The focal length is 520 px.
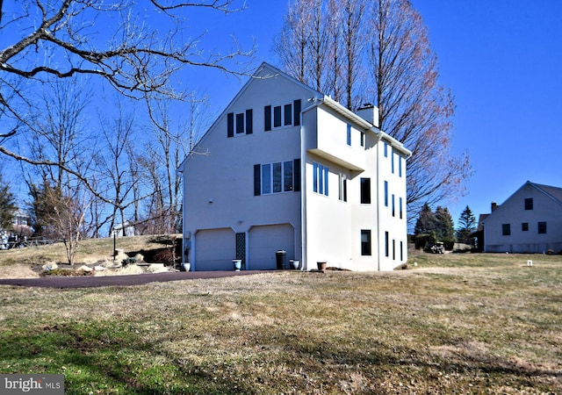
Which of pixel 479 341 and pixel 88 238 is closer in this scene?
pixel 479 341

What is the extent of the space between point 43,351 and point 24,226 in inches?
1556

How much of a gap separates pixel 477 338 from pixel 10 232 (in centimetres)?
3785

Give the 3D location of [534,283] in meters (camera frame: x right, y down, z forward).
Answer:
(8.44, 2.85, 17.47)

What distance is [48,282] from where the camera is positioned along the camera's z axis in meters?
14.0

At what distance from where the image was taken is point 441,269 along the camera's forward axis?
907 inches

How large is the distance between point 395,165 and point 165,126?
21791 millimetres

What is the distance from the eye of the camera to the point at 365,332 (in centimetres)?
929

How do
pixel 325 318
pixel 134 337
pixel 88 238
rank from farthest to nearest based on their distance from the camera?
pixel 88 238
pixel 325 318
pixel 134 337

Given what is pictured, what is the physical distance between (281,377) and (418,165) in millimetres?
25442

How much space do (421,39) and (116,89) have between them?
26.0 m

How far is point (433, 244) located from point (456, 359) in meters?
38.1

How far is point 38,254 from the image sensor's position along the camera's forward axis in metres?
27.4

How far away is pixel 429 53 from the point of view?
2991cm

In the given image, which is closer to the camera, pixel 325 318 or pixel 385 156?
pixel 325 318

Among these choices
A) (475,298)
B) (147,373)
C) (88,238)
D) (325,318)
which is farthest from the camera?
(88,238)

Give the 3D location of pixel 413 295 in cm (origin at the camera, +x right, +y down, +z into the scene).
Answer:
(344, 255, 1366)

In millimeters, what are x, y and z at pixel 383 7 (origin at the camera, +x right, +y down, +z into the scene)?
(5790, -10759, 29688)

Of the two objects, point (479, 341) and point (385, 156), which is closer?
point (479, 341)

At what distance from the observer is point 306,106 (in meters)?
20.7

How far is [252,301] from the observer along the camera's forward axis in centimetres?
1119

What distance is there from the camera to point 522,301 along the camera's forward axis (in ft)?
44.1

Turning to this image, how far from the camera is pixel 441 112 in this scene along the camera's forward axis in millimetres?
29672
